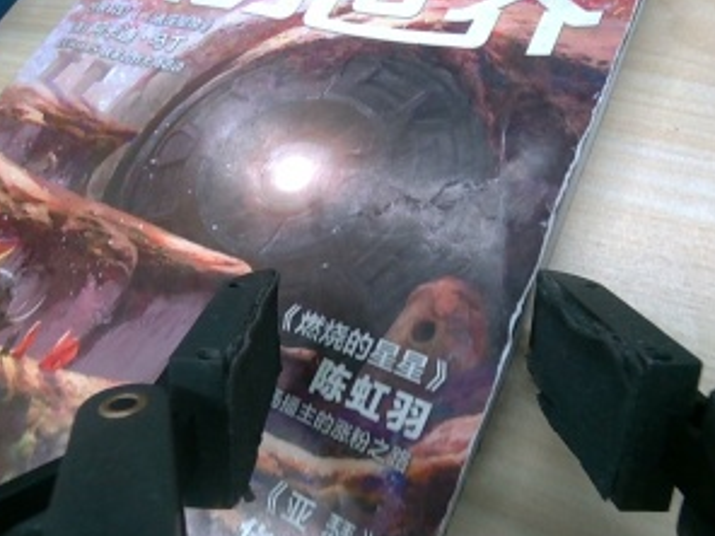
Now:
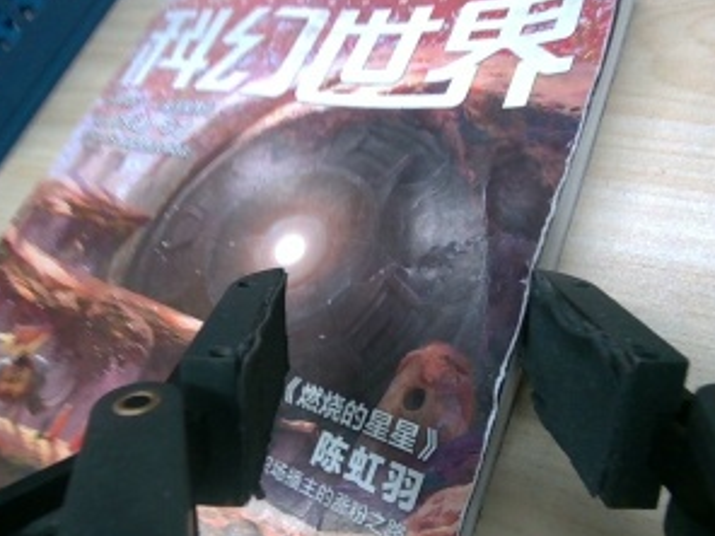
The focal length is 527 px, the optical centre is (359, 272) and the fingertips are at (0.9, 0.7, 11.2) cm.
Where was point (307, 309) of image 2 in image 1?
[309, 237]
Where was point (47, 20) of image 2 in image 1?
out of view
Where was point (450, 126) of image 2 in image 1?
[470, 67]
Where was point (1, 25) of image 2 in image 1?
out of view
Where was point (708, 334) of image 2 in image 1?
[710, 285]
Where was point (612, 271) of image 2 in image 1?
[621, 221]
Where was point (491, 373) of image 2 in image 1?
[506, 309]
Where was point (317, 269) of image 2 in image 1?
[321, 197]
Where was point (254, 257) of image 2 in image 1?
[253, 182]
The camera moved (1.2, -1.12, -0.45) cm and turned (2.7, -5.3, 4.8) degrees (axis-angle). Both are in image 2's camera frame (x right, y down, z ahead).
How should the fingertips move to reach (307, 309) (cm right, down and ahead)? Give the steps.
Match in image 1: (309, 237)
Lens distortion: small
Corrected for the turn = (309, 237) rotated by (-2.7, 5.3, -4.8) degrees = (356, 264)
Disparity in x = 356 - 307 = 49 px
Pixels from centre = 356 - 359 = -3 px
Depth = (focal length * move right - pixels from centre * move ahead) / disparity = (527 * 1.2 - (-3) * (-0.45)) / 49 = (632.4 - 1.35) / 49 = 631.05 / 49 = 12.9 cm
Right of the camera = (x - centre x) * depth / focal length = (307 - 359) * 12.9 / 527 = -1.3 cm
Down from the camera = (y - centre y) * depth / focal length = (309 - 272) * 12.9 / 527 = 0.9 cm
Offset = (right, down, depth) - fingertips = (-1.3, 0.9, 12.9) - (0.9, 0.7, 11.2) = (-2.2, 0.2, 1.7) cm
Between the fingers? no
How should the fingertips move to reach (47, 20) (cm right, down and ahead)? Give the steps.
Match in image 1: out of view, so can't triangulate
Estimated depth ≈ 23.0 cm
Right of the camera ≈ -13.8 cm
Down from the camera ≈ -11.1 cm
Offset = (right, down, depth) - fingertips = (-13.8, -11.1, 23.0) - (0.9, 0.7, 11.2) = (-14.7, -11.8, 11.8) cm
Between the fingers? no
